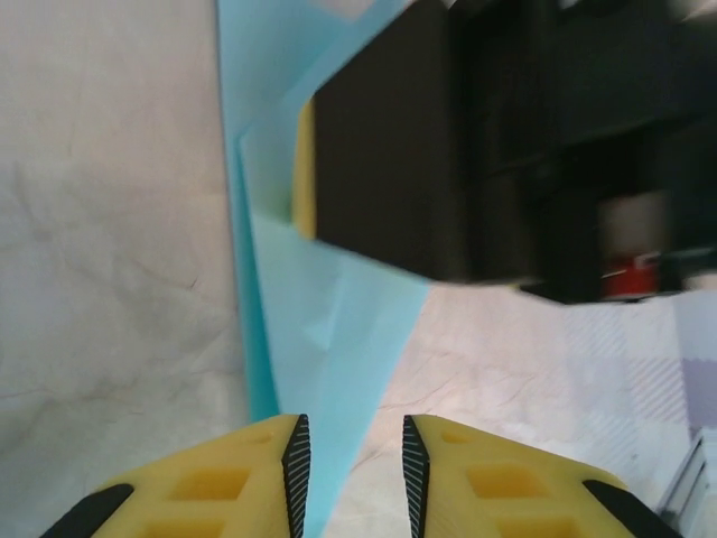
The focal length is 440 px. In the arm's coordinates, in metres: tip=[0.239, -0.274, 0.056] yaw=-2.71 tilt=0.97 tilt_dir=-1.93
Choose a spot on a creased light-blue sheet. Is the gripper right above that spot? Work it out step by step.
Creased light-blue sheet: pixel (329, 316)
Spot straight below the gripper: (243, 414)
Gap right in the image ≈ 0.032 m
Gap up in the image ≈ 0.029 m
Image right, in the arm's axes = (cos(yaw), sin(yaw)) = (cos(-2.71), sin(-2.71)) = (-0.908, -0.418)
Image up, in the arm's axes = (-sin(yaw), cos(yaw)) = (0.418, -0.908)
Move = gap right × image right + gap up × image up = 0.032 × (-0.908, -0.418) + 0.029 × (0.418, -0.908) = (-0.017, -0.040) m
Goal = tip + move = (0.239, -0.274) + (-0.017, -0.040) = (0.222, -0.314) m
Length of the move = √((-0.017)² + (-0.040)²) = 0.043 m
Lined up (within 0.02 m)? 0.043 ≥ 0.02, so no
